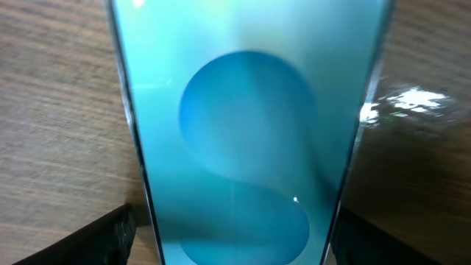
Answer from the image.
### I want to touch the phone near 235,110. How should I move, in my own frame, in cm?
0.1 to the right, then 4.7 up, then 0.3 back

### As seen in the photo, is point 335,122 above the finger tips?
yes

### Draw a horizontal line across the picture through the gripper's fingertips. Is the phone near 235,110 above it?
yes

